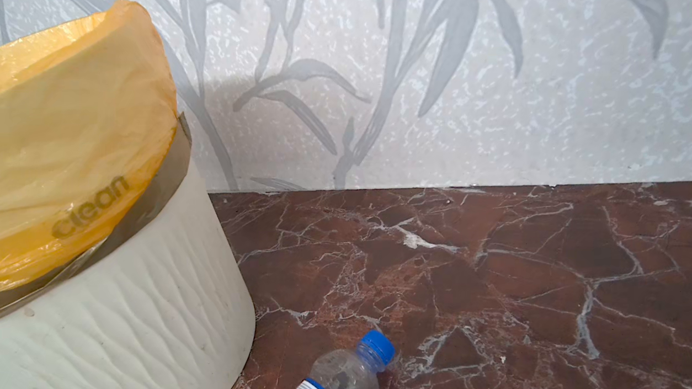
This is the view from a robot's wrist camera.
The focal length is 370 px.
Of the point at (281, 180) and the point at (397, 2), the point at (397, 2) is higher.
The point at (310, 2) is 23.4 centimeters above the tabletop.
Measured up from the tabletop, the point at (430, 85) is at 12.3 centimeters.
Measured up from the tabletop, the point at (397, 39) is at 17.9 centimeters.
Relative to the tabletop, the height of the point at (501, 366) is 0.0 centimeters.
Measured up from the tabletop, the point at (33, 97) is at 29.2 centimeters.
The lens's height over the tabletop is 33.0 centimeters.
